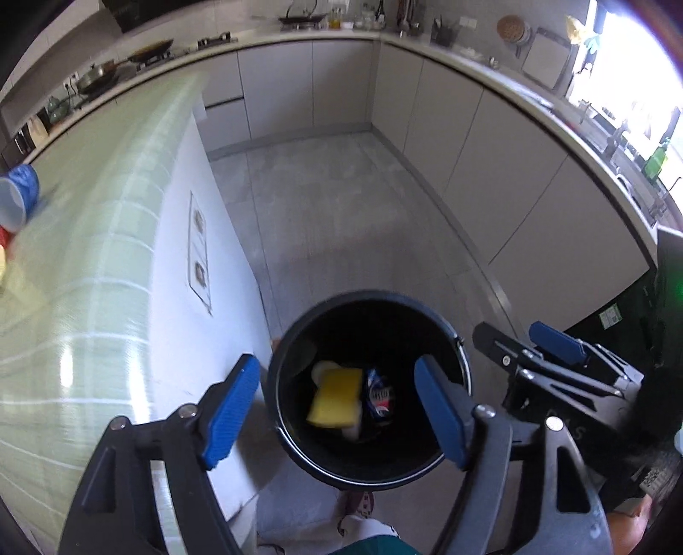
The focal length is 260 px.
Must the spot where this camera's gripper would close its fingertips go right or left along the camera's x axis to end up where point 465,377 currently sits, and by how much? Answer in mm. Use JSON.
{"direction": "right", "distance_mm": 157}

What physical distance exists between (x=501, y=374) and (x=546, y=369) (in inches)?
42.17

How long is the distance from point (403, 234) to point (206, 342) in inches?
42.88

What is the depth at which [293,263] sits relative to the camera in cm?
111.9

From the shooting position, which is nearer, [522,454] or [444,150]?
[522,454]

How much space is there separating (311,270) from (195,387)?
0.889 meters

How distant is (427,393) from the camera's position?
0.311ft

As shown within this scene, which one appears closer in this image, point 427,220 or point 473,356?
point 473,356

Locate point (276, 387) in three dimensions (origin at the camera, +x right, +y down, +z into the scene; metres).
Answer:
(-0.062, 0.104, 0.265)

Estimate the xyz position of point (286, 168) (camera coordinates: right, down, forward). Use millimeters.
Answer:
(-289, -744, 1437)

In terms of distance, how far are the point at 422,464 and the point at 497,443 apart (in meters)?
0.236

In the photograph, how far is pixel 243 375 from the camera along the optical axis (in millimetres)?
96

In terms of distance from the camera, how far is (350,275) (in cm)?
109.9

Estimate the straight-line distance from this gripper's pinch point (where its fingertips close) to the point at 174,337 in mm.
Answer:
191

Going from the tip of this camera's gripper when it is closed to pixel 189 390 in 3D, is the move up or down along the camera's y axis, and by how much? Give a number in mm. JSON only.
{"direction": "down", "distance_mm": 65}

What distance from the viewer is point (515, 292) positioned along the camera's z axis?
932 mm

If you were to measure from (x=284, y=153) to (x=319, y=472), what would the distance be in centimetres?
172.8

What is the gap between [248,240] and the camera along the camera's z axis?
1174 mm

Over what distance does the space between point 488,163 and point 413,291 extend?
2.097 feet

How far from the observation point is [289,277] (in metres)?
1.088

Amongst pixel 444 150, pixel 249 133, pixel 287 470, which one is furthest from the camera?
pixel 249 133

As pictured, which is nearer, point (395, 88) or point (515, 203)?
point (515, 203)

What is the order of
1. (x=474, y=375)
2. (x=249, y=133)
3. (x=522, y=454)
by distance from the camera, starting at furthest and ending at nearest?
(x=249, y=133), (x=474, y=375), (x=522, y=454)

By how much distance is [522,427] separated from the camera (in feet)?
0.205

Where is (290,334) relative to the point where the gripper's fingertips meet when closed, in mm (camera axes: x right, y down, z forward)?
(-50, 15, 166)

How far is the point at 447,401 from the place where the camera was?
0.079 meters

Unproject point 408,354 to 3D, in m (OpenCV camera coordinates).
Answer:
(0.112, 0.095, 0.374)
